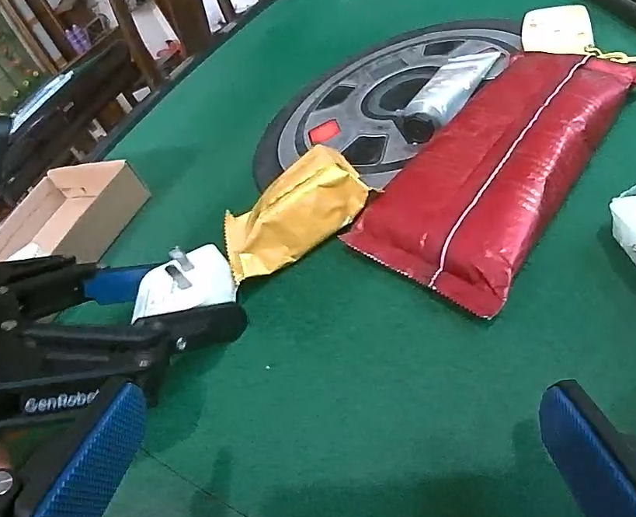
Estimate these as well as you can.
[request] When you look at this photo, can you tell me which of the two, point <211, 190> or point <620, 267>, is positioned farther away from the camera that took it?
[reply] point <211, 190>
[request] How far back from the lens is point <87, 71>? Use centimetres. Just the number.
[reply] 166.7
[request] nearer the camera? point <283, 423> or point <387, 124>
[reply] point <283, 423>
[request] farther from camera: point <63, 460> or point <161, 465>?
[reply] point <161, 465>
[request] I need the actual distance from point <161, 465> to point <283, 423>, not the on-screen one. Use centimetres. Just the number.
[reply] 6.3
